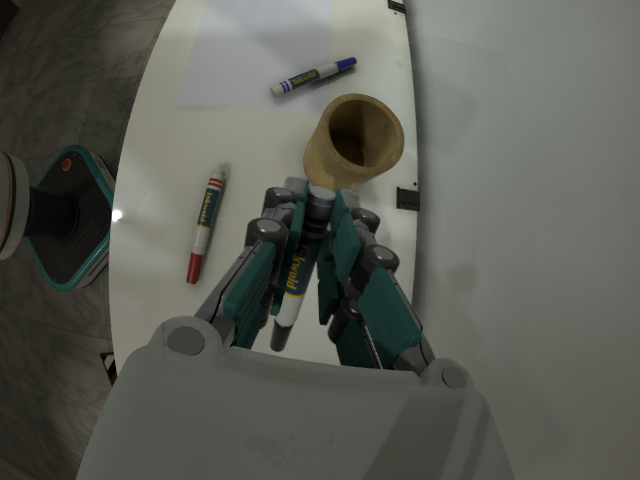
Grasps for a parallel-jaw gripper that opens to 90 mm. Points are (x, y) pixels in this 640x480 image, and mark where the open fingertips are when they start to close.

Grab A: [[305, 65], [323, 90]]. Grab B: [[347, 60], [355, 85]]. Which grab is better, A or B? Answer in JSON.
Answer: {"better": "A", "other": "off_balance"}

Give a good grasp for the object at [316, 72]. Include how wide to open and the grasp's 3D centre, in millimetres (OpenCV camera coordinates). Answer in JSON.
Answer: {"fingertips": [[308, 67], [322, 86]], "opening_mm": 37, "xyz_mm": [-6, -231, 341]}

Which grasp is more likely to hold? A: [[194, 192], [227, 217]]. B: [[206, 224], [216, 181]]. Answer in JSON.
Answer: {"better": "A", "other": "too_narrow"}

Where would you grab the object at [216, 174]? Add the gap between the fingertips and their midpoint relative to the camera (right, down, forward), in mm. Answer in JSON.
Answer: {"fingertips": [[190, 222], [219, 229]], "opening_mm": 39, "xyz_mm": [-138, -17, 309]}

